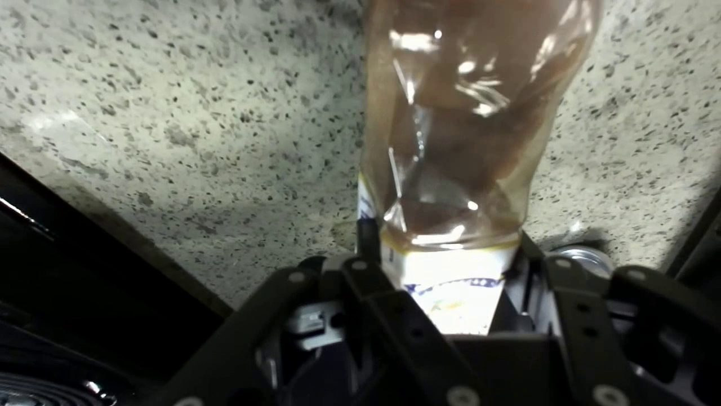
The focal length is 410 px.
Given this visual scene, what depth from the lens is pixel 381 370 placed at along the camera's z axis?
0.088 m

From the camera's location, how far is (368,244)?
14.2 cm

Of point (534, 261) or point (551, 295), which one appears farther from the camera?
point (534, 261)

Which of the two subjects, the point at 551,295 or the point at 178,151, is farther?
the point at 178,151

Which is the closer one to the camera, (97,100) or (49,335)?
(97,100)

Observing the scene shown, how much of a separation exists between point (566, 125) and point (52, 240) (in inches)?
10.94

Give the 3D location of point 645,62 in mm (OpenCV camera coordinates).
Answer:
(120, -60, 175)

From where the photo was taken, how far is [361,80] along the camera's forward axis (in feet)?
0.582

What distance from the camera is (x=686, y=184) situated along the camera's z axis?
0.239 meters

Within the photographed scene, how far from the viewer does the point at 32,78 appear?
0.564 ft

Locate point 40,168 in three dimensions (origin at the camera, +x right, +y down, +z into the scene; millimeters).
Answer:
(-166, -18, 213)

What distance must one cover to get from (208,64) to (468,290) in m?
0.136

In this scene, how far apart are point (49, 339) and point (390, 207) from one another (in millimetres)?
219

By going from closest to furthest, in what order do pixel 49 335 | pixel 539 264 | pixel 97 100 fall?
pixel 539 264 → pixel 97 100 → pixel 49 335

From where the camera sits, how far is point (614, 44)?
6.63 inches

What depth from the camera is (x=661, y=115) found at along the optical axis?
19.8 cm

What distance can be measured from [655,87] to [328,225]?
182 mm

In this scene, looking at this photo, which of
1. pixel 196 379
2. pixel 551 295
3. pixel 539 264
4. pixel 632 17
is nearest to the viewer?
pixel 196 379

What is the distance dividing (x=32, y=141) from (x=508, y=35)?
0.710 feet

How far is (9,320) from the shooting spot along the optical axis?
0.211 metres

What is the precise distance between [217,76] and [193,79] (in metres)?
0.010

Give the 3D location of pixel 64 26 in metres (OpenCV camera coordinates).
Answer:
(-0.112, -0.066, 0.155)

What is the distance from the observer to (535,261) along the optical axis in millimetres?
133
